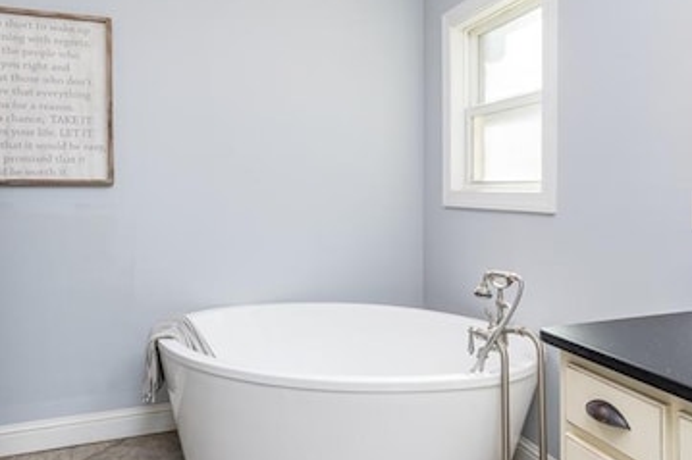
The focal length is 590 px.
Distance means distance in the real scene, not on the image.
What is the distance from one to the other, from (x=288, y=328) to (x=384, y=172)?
1005 millimetres

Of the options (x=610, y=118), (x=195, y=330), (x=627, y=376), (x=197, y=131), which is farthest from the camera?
(x=197, y=131)

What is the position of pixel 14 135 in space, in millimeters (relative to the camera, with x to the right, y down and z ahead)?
(-1471, -431, 2763)

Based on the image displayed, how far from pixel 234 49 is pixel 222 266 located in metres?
1.12

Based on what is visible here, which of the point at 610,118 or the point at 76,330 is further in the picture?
the point at 76,330

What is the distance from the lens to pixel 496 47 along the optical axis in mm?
2864

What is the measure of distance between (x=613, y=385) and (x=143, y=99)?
2.52m

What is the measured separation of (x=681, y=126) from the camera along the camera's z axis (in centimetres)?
164

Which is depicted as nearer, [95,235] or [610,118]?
[610,118]

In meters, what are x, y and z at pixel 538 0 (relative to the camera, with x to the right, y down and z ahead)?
(0.84, -1.00, 2.45)

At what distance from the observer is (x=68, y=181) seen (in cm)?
284

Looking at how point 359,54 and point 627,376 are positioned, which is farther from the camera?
point 359,54

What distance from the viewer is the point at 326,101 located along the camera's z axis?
10.5ft

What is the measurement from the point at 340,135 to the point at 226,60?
70 cm

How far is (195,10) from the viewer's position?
2976 millimetres

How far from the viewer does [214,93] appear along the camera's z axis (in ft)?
9.94

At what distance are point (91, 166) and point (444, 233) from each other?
5.80 ft

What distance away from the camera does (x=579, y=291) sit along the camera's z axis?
6.89 feet

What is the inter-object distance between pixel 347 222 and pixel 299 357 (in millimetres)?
769

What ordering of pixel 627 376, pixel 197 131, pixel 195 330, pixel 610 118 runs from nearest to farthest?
pixel 627 376, pixel 610 118, pixel 195 330, pixel 197 131

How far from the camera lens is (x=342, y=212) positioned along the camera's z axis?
325 cm

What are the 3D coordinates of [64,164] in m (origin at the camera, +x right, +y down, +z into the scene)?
(-1.29, -0.31, 2.83)

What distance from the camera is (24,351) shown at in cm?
286
